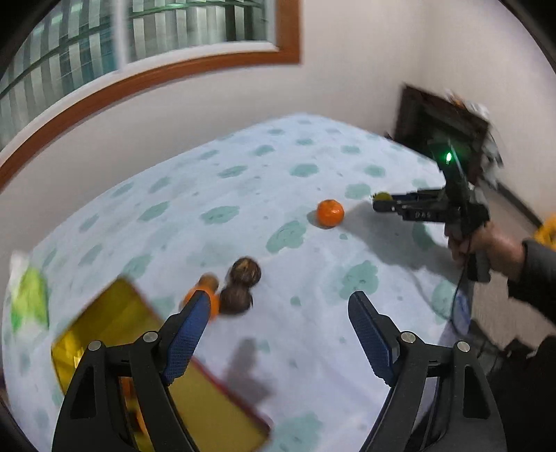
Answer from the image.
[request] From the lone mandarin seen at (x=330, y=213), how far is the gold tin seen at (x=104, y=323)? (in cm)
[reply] Roughly 35.1 centimetres
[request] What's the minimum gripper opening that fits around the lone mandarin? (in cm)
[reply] Roughly 4.4 centimetres
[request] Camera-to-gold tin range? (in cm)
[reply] Roughly 19.1 centimetres
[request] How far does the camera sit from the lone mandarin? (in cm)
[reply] Roughly 30.0 centimetres
